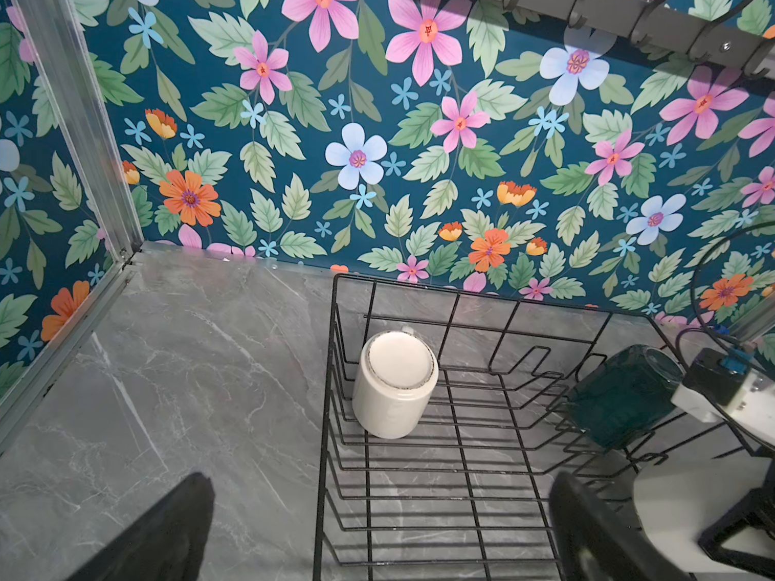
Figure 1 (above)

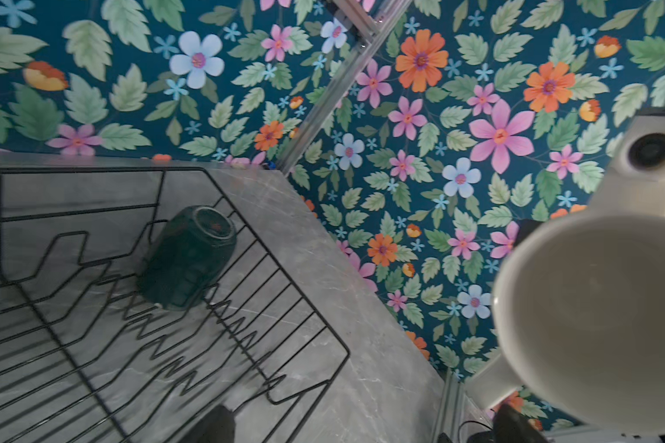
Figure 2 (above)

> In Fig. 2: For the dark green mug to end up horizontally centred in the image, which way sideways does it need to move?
Right.
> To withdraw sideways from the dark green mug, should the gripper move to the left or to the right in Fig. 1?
Left.
